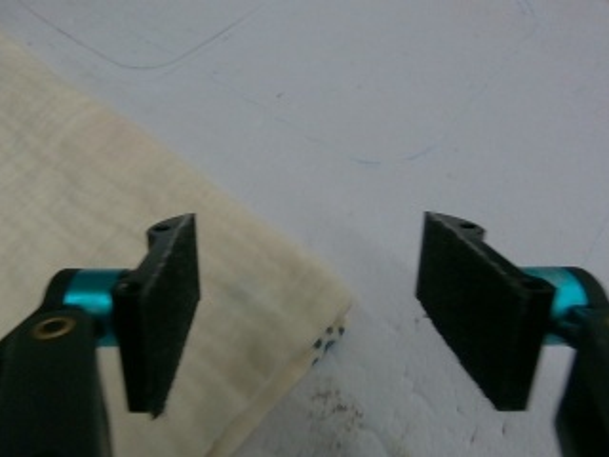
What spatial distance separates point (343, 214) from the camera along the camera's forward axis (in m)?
0.17

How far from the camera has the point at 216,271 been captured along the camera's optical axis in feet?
0.45

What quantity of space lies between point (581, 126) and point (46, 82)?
0.849 ft

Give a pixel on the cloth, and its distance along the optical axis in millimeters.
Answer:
[6, 218], 158 millimeters

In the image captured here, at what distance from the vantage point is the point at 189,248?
92 mm

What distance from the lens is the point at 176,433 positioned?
0.384ft

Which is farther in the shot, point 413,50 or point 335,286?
point 413,50

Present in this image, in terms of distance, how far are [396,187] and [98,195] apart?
0.411 feet

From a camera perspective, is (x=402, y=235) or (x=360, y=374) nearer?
(x=360, y=374)

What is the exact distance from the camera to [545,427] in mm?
132

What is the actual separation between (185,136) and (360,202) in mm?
85

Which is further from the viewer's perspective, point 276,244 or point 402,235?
point 402,235

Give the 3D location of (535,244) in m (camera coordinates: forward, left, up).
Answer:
(0.167, -0.088, -0.006)

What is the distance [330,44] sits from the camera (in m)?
0.23

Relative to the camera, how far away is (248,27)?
23.2cm

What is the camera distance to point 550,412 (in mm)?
135

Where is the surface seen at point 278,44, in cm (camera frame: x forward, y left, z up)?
(22.5, 1.4, 10.0)

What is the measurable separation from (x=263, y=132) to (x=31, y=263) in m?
0.11
